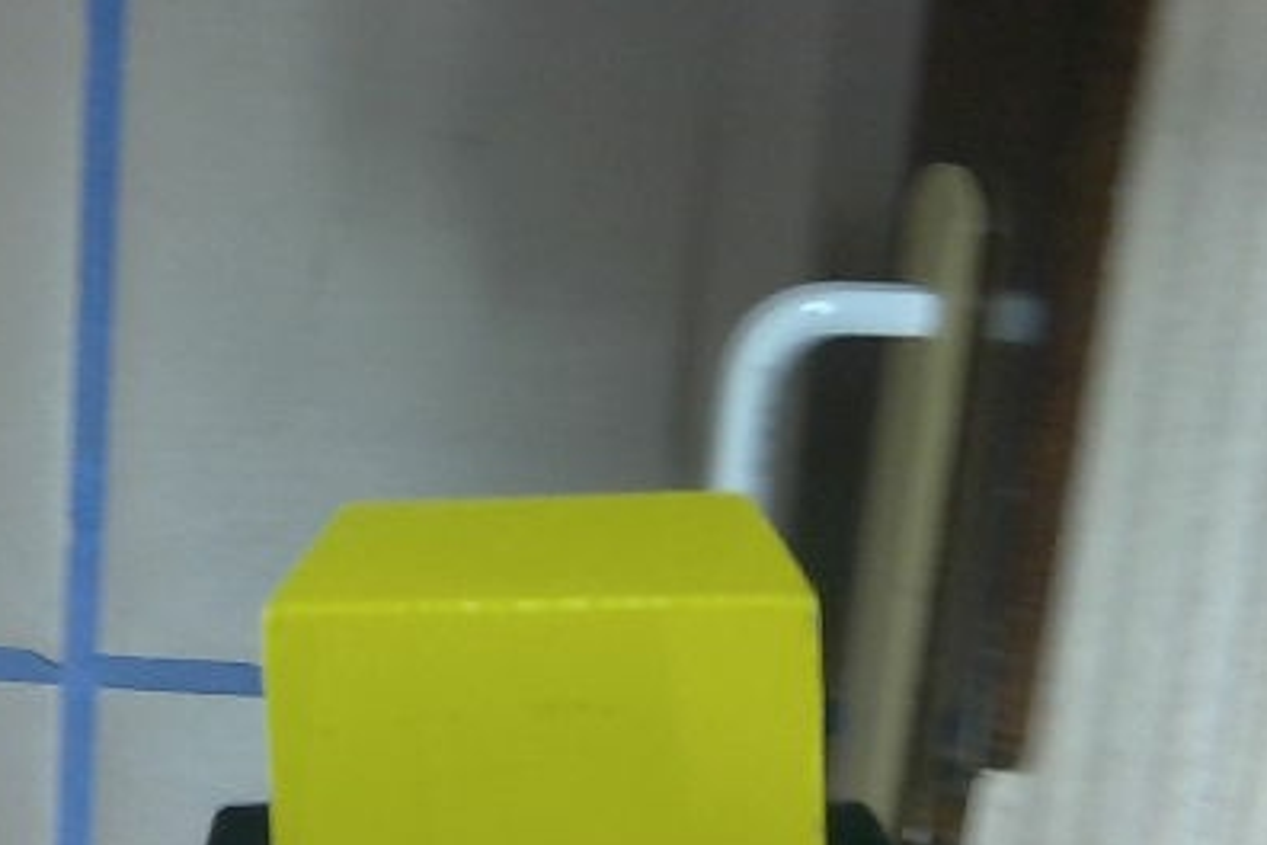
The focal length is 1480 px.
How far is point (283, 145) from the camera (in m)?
0.382
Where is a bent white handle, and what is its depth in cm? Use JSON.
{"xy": [823, 312], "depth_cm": 34.4}
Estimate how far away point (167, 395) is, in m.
0.394
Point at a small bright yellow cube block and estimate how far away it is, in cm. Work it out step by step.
Location: (548, 705)
Edge pixels: (272, 811), (819, 803)
Span in pixels = sqrt((819 - 272)^2 + (811 - 803)^2) = 547 px
True span: about 4.8 cm
Depth = focal length * true span / span in pixels = 1480 * 4.8 / 547 = 13.0 cm
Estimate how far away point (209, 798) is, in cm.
41.5
